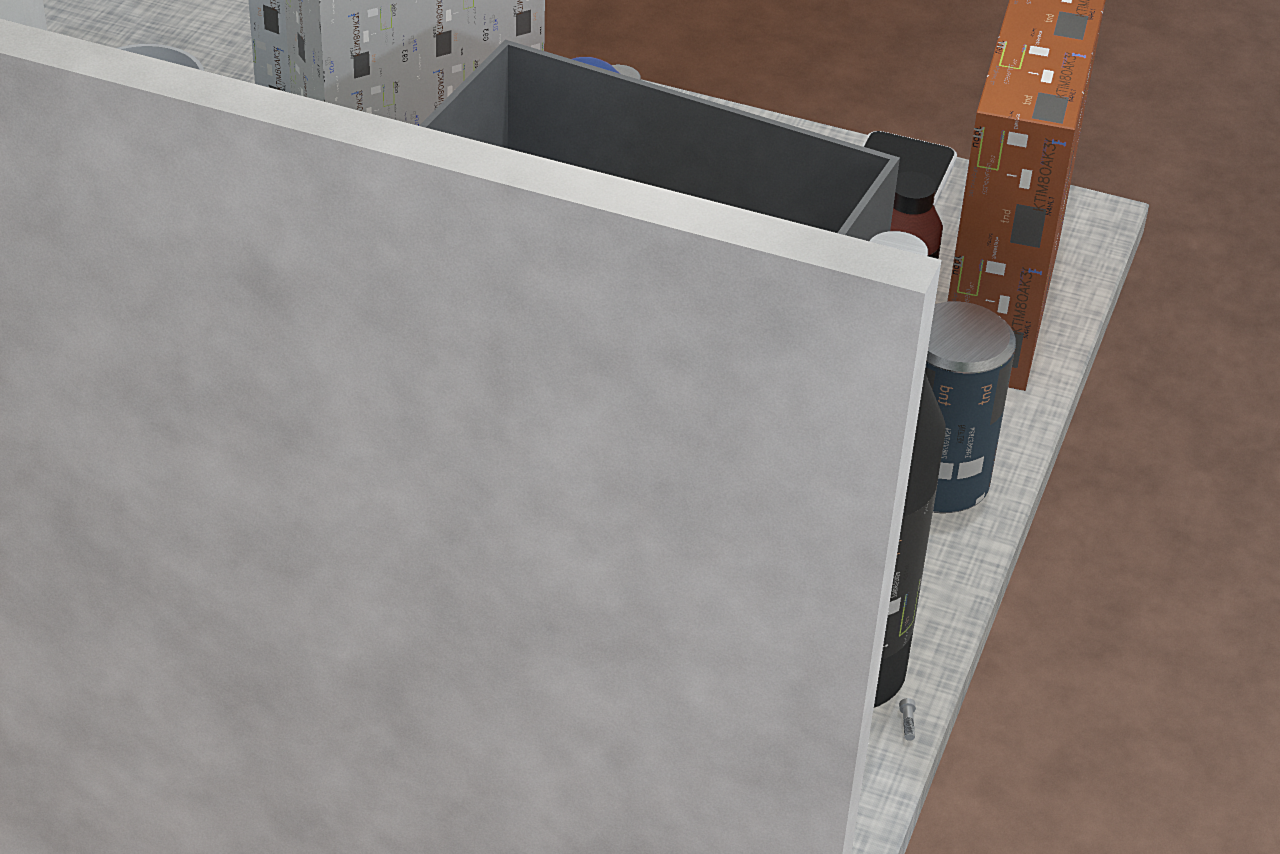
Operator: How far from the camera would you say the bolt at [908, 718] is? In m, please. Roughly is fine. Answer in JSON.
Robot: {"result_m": 1.4}
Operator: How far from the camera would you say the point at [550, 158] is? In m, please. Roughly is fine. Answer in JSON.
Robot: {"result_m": 1.5}
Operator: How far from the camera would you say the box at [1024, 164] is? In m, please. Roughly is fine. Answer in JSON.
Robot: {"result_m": 1.5}
